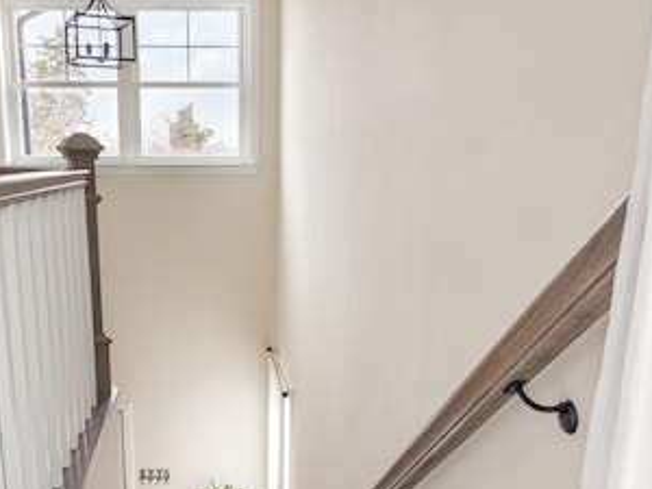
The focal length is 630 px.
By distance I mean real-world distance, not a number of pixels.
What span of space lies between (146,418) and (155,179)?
1998 millimetres

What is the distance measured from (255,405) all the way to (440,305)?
159 inches

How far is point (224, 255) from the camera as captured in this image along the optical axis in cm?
504

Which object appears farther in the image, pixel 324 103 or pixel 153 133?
pixel 153 133

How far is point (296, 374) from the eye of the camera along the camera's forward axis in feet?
12.8

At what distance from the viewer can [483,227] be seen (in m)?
1.31

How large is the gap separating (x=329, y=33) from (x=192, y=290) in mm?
2660

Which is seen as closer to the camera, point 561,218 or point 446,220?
point 561,218

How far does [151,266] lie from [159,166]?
0.79 meters

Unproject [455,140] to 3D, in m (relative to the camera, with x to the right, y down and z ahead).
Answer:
(0.27, -0.22, 1.48)

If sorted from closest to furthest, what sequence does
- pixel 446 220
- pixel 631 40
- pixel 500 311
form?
1. pixel 631 40
2. pixel 500 311
3. pixel 446 220

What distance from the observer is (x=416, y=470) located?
4.87 feet

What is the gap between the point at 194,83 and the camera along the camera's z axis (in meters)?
4.95

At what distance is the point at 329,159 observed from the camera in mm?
2989

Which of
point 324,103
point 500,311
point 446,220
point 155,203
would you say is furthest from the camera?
point 155,203

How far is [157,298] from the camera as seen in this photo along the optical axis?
16.3 ft

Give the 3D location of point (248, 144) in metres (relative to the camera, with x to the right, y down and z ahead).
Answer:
(-0.63, -0.77, 5.01)

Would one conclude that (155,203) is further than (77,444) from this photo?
Yes

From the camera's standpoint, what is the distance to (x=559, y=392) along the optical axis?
1029 mm

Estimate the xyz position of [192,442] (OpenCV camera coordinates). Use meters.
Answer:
(-1.15, 1.70, 5.18)

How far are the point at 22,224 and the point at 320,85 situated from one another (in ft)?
6.36

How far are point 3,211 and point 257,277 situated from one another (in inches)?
148

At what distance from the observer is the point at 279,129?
196 inches
